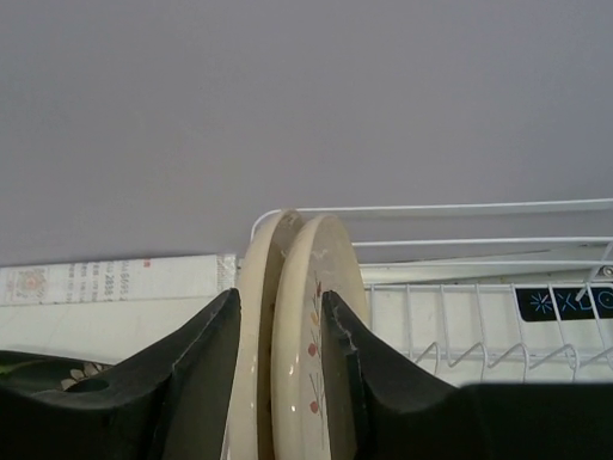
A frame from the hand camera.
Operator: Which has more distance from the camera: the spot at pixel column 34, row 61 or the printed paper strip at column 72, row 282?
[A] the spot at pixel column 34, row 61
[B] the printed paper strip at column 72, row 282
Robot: [B]
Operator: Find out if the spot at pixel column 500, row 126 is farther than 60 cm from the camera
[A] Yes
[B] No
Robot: [B]
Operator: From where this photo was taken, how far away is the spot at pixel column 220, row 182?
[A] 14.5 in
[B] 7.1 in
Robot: [A]
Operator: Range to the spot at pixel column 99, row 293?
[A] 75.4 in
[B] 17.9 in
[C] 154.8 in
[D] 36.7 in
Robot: [B]
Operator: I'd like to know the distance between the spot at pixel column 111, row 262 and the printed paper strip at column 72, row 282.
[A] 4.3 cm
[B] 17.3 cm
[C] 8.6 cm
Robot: [A]
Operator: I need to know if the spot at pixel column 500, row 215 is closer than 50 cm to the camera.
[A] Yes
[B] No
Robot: [A]
